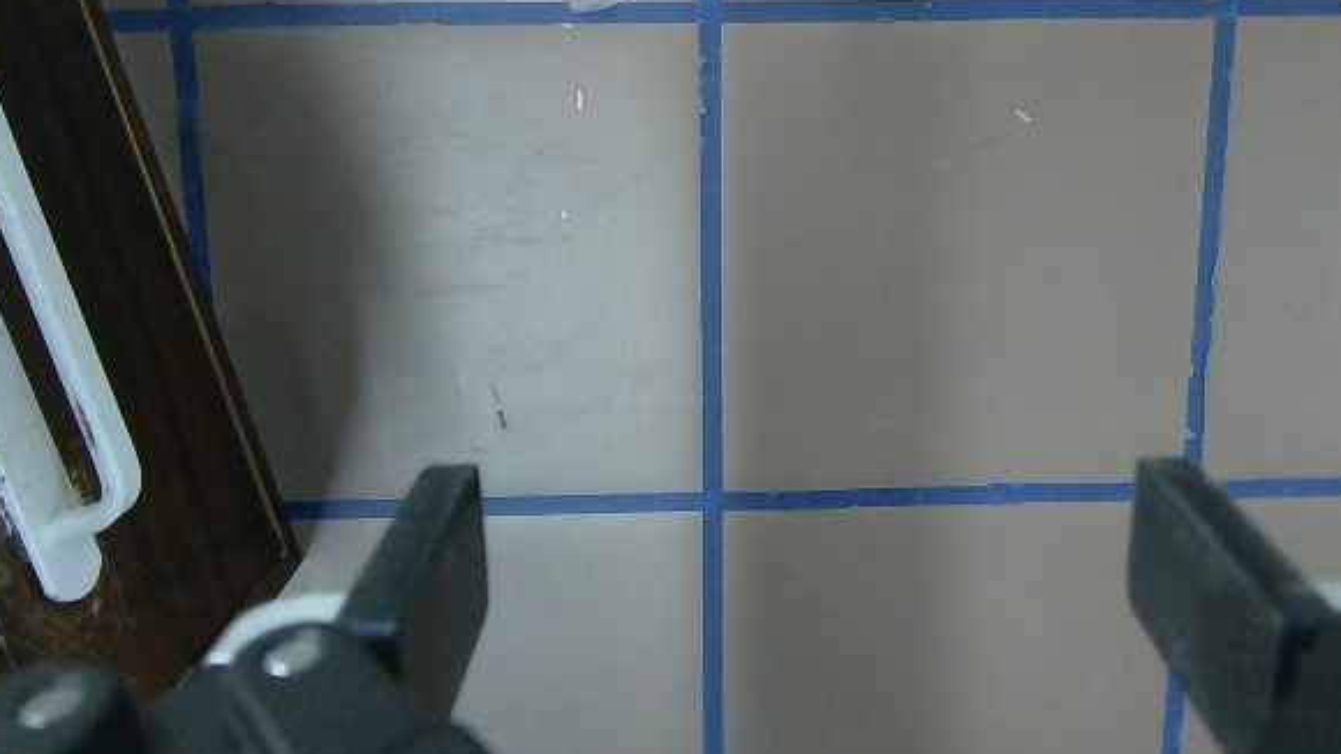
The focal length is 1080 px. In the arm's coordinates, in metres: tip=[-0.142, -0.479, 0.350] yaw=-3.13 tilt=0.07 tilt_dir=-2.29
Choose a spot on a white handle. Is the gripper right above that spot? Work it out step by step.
White handle: at (54, 523)
Spot straight below the gripper: (734, 196)
Gap right in the picture ≈ -0.228 m
Gap up in the picture ≈ -0.084 m
Picture right, in the arm's axes = (cos(yaw), sin(yaw)) = (cos(-3.13), sin(-3.13)) = (-1.000, -0.012)
Picture up, in the arm's axes = (-sin(yaw), cos(yaw)) = (0.012, -1.000)
Move = gap right × picture right + gap up × picture up = -0.228 × (-1.000, -0.012) + (-0.084) × (0.012, -1.000) = (0.227, 0.087) m
New position = tip + move = (-0.142, -0.479) + (0.227, 0.087) = (0.085, -0.392) m
Distance to move = √(0.227² + 0.087²) = 0.243 m
Lined up (within 0.02 m)? 0.243 ≥ 0.02, so no
